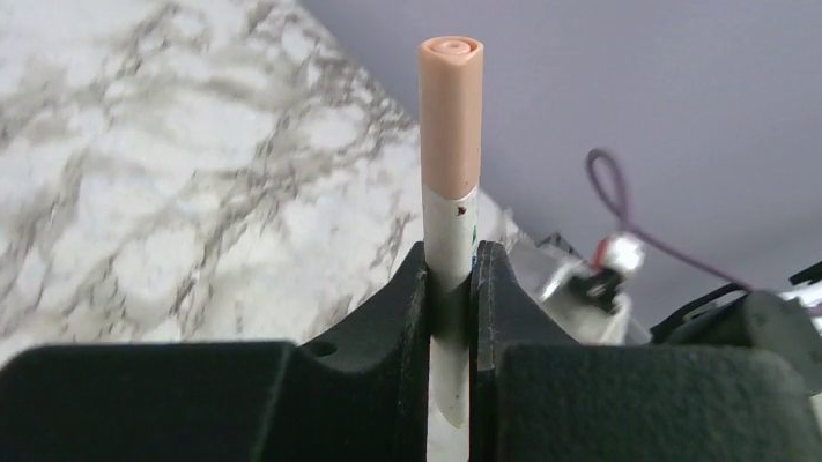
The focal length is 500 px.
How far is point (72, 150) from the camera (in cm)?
34.3
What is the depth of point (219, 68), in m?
0.48
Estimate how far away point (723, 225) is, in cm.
70.4
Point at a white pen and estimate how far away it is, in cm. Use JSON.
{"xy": [451, 54], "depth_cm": 8.8}
